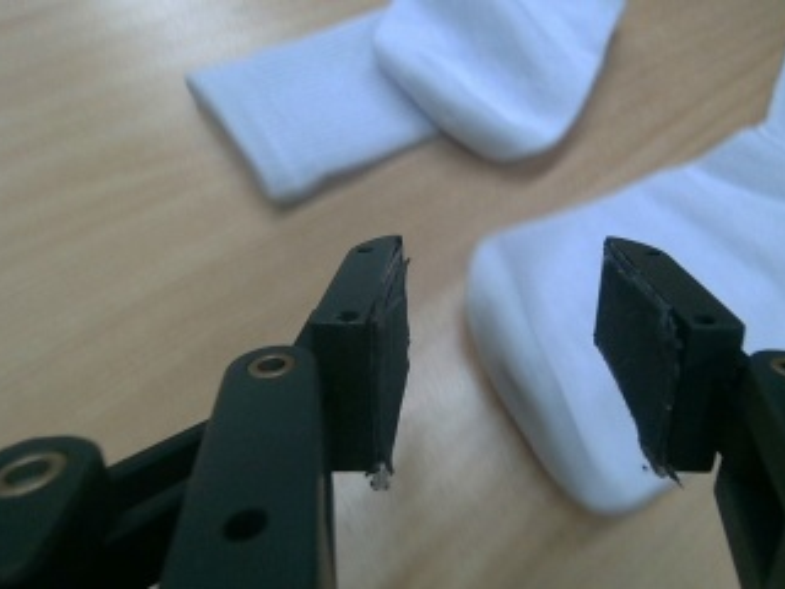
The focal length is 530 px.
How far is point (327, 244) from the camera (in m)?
0.168
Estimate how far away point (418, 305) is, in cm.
16.0
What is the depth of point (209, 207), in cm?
17.3
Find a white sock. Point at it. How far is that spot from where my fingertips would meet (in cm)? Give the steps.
Where the fingertips would meet: at (516, 304), depth ≈ 11.2 cm
White sock: at (491, 60), depth ≈ 21.1 cm
Forward = object depth - fingertip depth = 21.1 - 11.2 = 9.9 cm
Right of the fingertips ≈ -0.1 cm
Down from the fingertips ≈ -9.5 cm
Straight-line distance = √(forward² + right² + down²) = √(9.9² + (-0.1)² + (-9.5)²) = 13.7 cm
